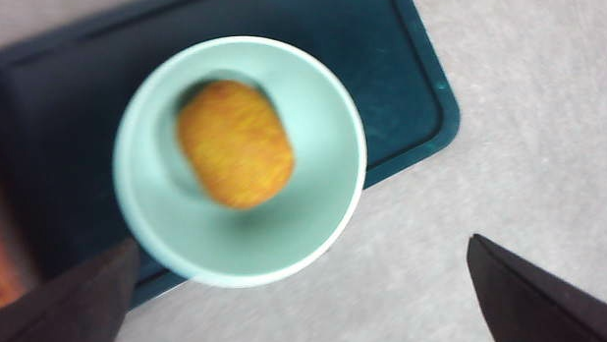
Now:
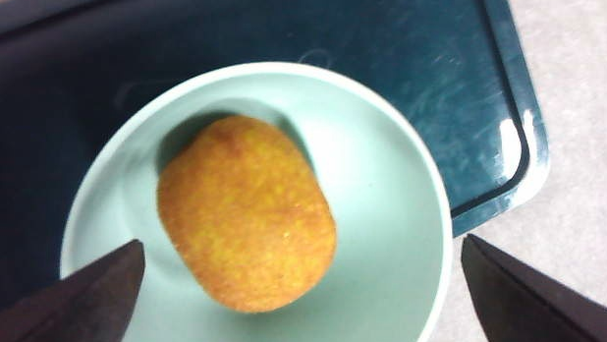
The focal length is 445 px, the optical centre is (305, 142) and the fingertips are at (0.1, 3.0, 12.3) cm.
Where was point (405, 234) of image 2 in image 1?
[338, 160]
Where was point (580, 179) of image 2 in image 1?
[492, 136]
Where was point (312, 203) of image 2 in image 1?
[275, 129]
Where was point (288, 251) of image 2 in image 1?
[259, 159]
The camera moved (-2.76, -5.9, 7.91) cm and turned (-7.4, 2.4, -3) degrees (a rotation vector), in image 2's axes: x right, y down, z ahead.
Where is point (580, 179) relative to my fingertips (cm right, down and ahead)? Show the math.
In image 1: (492, 136)
Lens distortion: small
With the camera's turn undone = (492, 136) rotated by (7.4, -2.4, 3) degrees = (473, 88)
Disparity in x = 473 - 580 = -107 px
Pixels from centre = 473 - 305 = 168 px
Depth = (focal length * move right - pixels from centre * move ahead) / disparity = (445 * (-2.76) - 168 * 7.91) / (-107) = (-1228.2 - 1328.88) / (-107) = -2557.08 / (-107) = 23.9 cm
Right of the camera = (x - centre x) * depth / focal length = (580 - 305) * 23.9 / 445 = 14.8 cm
Down from the camera = (y - centre y) * depth / focal length = (179 - 142) * 23.9 / 445 = 2.0 cm
Offset = (right, down, depth) - fingertips = (14.8, 2.0, 23.9) - (0.1, 3.0, 12.3) = (14.7, -1.0, 11.6) cm
Between the fingers? no
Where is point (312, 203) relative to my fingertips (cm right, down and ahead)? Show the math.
In image 1: (275, 129)
Lens distortion: small
With the camera's turn undone = (275, 129) rotated by (7.4, -2.4, 3) degrees = (258, 69)
Disparity in y = 69 - 203 = -134 px
Pixels from centre = 69 - 142 = -73 px
Depth = (focal length * move down - pixels from centre * move ahead) / disparity = (445 * (-5.9) - (-73) * 7.91) / (-134) = (-2625.5 - (-577.43)) / (-134) = -2048.07 / (-134) = 15.3 cm
Right of the camera = (x - centre x) * depth / focal length = (312 - 305) * 15.3 / 445 = 0.2 cm
Down from the camera = (y - centre y) * depth / focal length = (203 - 142) * 15.3 / 445 = 2.1 cm
Offset = (right, down, depth) - fingertips = (0.2, 2.1, 15.3) - (0.1, 3.0, 12.3) = (0.1, -0.9, 3.0) cm
Between the fingers? no
